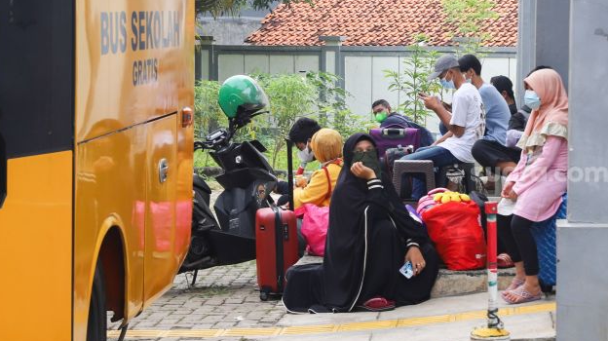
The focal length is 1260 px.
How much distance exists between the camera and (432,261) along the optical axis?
32.3 feet

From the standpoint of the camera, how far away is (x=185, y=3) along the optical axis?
870 centimetres

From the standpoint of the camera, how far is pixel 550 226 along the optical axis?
888 cm

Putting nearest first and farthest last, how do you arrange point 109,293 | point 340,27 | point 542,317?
point 109,293 < point 542,317 < point 340,27

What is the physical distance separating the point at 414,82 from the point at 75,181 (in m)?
16.8

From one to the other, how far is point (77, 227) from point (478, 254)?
4.99 meters

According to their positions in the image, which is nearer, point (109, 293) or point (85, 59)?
point (85, 59)

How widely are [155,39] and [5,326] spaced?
3077 millimetres

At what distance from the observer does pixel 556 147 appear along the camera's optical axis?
866cm

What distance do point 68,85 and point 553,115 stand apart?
4.33 meters

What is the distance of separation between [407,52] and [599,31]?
21.8m

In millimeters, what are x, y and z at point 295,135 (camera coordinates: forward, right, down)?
(11853, -78, -325)

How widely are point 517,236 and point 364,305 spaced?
1454mm

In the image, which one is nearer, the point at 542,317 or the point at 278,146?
the point at 542,317

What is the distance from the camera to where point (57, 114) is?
5.29 m

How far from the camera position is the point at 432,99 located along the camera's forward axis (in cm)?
1207

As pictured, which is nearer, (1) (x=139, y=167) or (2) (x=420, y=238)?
(1) (x=139, y=167)

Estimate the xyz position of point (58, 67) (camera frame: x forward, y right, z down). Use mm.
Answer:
(5236, -1015, -426)

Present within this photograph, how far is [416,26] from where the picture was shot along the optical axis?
40777mm

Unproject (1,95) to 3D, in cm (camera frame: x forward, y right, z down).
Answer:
(467, -112, -28)

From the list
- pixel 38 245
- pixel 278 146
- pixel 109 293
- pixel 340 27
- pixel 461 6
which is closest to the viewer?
pixel 38 245

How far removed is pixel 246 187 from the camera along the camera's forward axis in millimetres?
11494

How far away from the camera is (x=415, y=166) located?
39.1 feet
